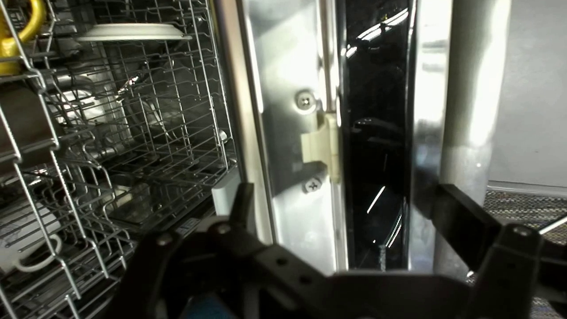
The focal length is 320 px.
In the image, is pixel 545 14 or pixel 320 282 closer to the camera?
pixel 320 282

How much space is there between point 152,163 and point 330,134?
2.656ft

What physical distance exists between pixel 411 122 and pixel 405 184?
33 mm

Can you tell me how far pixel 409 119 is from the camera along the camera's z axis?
0.154 m

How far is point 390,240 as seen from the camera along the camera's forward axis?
180mm

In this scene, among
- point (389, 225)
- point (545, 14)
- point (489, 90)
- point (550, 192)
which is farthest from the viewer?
point (550, 192)

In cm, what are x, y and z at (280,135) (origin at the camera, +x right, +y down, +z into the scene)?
(-0.2, -1.2, 16.0)

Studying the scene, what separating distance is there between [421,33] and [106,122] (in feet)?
3.155

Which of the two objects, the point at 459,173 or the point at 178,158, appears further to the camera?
the point at 178,158

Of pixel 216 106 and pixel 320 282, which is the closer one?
pixel 320 282

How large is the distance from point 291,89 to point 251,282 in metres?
0.092

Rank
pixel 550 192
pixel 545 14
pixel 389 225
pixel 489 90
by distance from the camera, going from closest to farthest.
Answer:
1. pixel 489 90
2. pixel 389 225
3. pixel 545 14
4. pixel 550 192

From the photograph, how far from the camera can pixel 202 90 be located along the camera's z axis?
77.6 cm

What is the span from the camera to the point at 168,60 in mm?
777

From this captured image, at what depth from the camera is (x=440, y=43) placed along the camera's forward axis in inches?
5.47

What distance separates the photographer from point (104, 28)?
56.7 cm

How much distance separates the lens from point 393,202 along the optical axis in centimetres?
17.3

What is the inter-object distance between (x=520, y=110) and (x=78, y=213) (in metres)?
0.887

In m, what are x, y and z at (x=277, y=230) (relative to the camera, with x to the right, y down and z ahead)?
(-0.004, 0.039, 0.178)

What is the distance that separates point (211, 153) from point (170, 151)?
12.9 centimetres

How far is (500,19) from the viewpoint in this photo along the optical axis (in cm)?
13.7

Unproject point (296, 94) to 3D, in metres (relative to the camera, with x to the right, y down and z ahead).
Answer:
(0.006, -0.031, 0.153)

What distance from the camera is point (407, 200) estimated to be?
166mm
